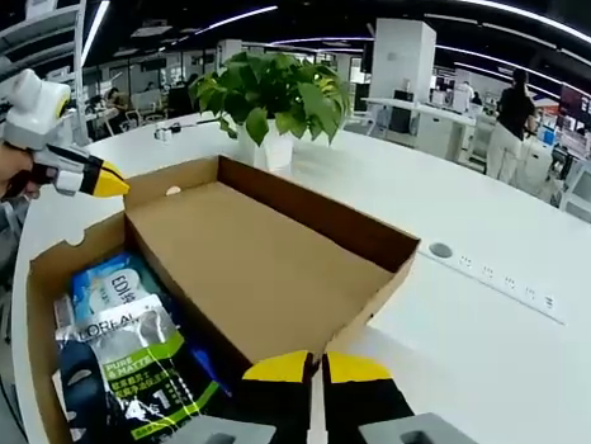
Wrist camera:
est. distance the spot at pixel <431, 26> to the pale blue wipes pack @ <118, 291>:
6.38 meters
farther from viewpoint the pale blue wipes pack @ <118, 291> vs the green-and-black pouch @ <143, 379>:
The pale blue wipes pack
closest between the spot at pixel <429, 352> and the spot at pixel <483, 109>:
The spot at pixel <429, 352>
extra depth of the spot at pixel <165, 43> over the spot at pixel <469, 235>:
4.49 meters
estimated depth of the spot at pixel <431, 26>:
3.96 meters
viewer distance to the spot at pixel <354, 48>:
5.25 meters
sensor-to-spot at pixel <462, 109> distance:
4.07 meters
